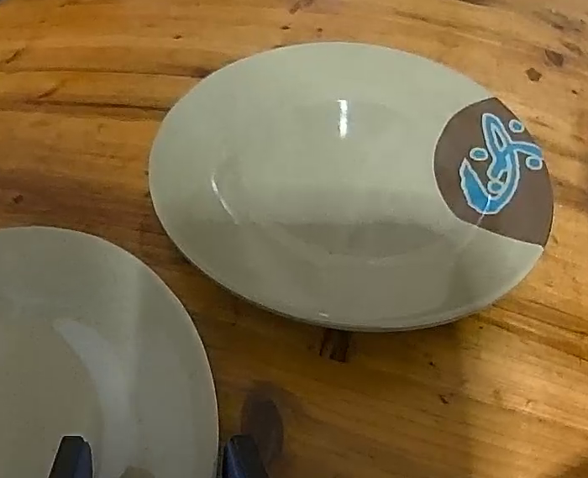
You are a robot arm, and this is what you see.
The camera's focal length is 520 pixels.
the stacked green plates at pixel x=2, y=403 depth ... 12.8 centimetres
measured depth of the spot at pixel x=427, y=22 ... 29.0 centimetres
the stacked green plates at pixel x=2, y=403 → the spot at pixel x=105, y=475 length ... 4.3 centimetres
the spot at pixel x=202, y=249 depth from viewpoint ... 16.0 centimetres
